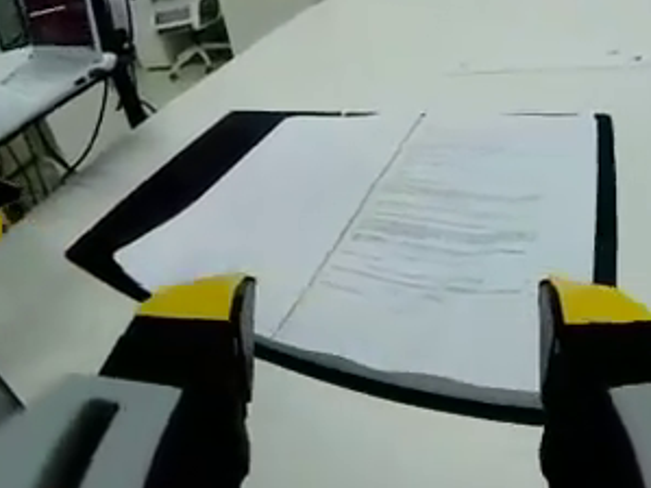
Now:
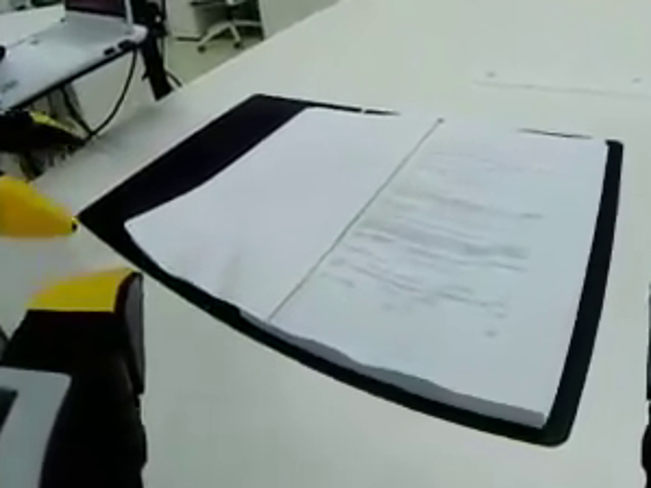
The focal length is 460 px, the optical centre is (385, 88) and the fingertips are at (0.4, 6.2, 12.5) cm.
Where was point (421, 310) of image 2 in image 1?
[430, 306]
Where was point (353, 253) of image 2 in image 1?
[352, 257]
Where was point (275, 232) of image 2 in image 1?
[268, 246]
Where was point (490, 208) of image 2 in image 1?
[487, 195]
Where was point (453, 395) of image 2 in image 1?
[475, 389]
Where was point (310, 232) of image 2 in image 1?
[304, 242]
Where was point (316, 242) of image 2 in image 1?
[313, 252]
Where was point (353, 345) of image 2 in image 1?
[365, 351]
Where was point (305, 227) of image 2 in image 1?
[299, 237]
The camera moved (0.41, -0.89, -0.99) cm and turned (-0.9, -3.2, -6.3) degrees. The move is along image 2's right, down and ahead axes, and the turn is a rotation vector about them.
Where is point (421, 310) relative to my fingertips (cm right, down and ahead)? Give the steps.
Same point in image 1: (430, 306)
Lens distortion: too large to triangulate
Depth ≈ 26.8 cm
Right of the camera ≈ 2.3 cm
Down from the camera ≈ 14.1 cm
From the fingertips = (right, down, depth) - fingertips = (2.3, 14.1, 26.8) - (0.4, 6.2, 12.5) = (1.9, 7.9, 14.3) cm
If I closed now, would that point be between the fingertips? no
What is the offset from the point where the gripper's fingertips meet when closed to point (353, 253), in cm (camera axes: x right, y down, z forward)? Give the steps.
Same point in image 1: (352, 257)
Lens distortion: small
With the camera's turn undone = (352, 257) rotated by (0.9, 3.2, 6.3) degrees = (360, 245)
Shift in y = 245 - 253 = -8 px, too small to triangulate
Depth ≈ 32.5 cm
Right of the camera ≈ -2.4 cm
Down from the camera ≈ 12.3 cm
From the fingertips = (right, down, depth) - fingertips = (-2.4, 12.3, 32.5) - (0.4, 6.2, 12.5) = (-2.8, 6.1, 20.0) cm
If I closed now, would that point be between the fingertips? no
